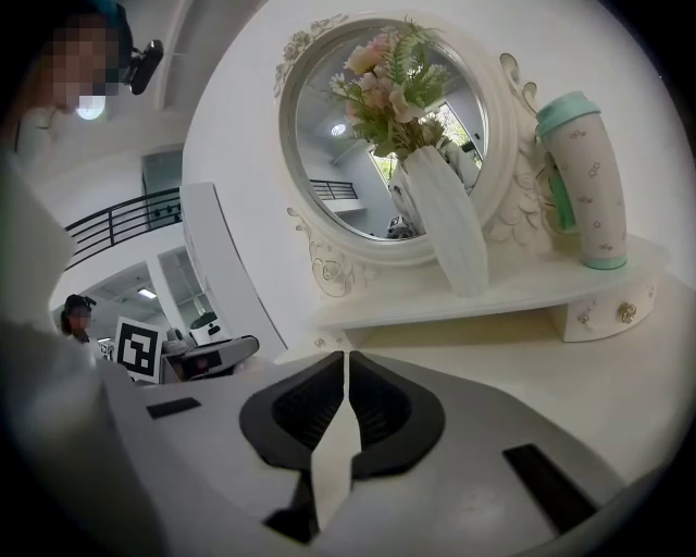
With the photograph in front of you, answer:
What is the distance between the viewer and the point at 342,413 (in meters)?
0.22

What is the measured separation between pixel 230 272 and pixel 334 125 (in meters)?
1.00

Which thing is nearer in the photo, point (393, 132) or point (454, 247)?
point (393, 132)

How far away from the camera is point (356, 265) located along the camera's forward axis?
0.41 metres

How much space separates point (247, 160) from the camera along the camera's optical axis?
0.53m

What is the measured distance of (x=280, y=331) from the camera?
1009 mm

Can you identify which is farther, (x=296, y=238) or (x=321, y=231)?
(x=296, y=238)

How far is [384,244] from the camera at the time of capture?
33.7 cm

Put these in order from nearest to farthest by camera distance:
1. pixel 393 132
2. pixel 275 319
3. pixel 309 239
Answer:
pixel 393 132
pixel 309 239
pixel 275 319

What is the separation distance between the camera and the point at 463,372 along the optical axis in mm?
188

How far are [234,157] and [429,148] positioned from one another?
0.88 m

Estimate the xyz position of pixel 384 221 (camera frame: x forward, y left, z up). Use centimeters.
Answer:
(34.3, -7.5, 11.6)

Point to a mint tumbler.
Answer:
(583,180)

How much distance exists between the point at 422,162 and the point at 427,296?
213mm

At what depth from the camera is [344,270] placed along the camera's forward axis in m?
0.43

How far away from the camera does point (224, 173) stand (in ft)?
2.36

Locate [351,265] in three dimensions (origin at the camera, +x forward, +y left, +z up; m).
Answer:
(0.415, -0.005, 0.023)

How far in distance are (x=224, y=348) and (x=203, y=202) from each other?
123.1 centimetres
